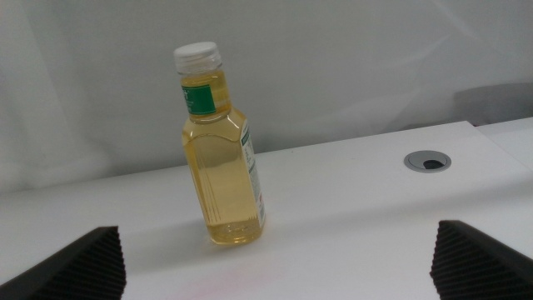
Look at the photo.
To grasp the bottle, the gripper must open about 6.0 centimeters.
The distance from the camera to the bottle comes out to 32.9 centimeters.
